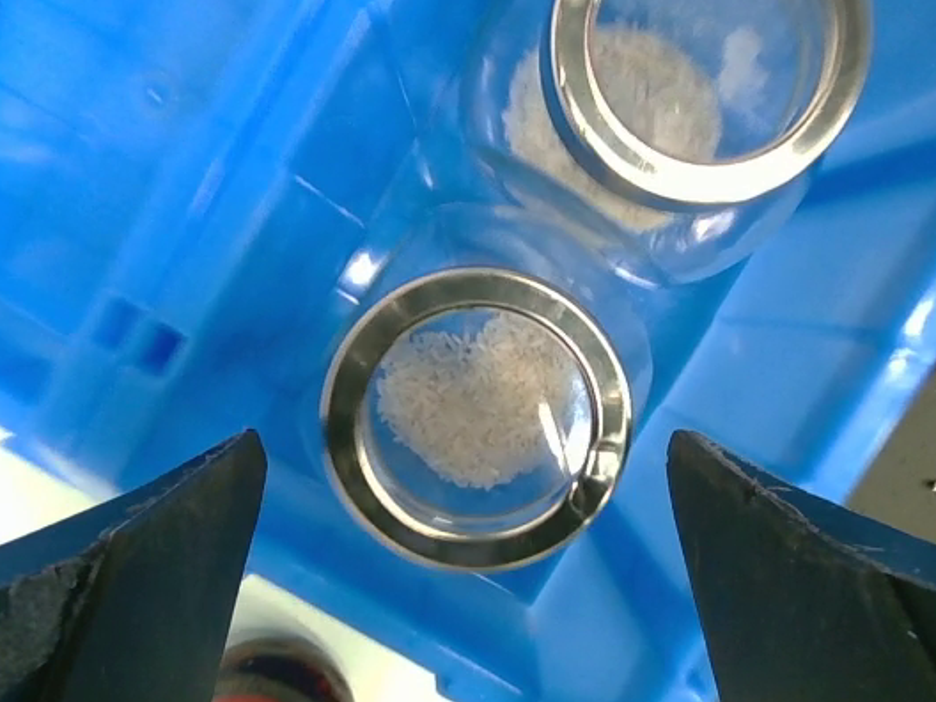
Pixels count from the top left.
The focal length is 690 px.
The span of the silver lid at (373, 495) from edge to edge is 7cm.
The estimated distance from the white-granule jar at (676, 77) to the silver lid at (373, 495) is 11cm.
